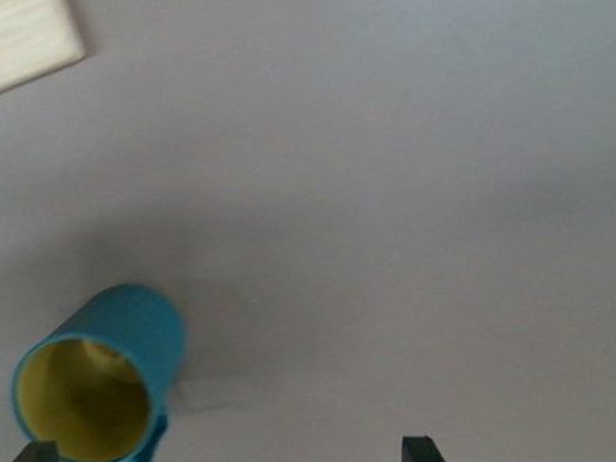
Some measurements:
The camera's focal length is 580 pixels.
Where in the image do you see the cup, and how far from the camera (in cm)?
(99, 383), 37.4 cm
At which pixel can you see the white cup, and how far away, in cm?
I can't see the white cup here.
